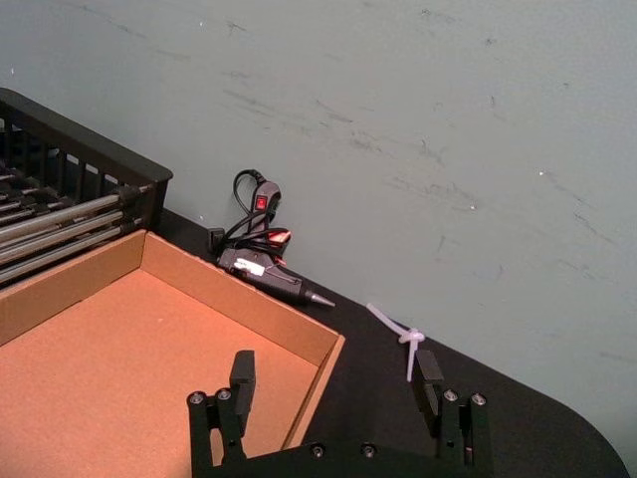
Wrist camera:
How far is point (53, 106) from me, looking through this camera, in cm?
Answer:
The depth is 47.8cm.
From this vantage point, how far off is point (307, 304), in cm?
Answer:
It's 40.4cm away.
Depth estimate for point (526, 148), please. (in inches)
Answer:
I'd estimate 13.1in.
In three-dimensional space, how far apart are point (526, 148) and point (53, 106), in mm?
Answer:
About 533mm, straight-line.
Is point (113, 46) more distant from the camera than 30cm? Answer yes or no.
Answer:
Yes.
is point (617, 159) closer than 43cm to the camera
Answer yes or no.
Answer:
Yes.
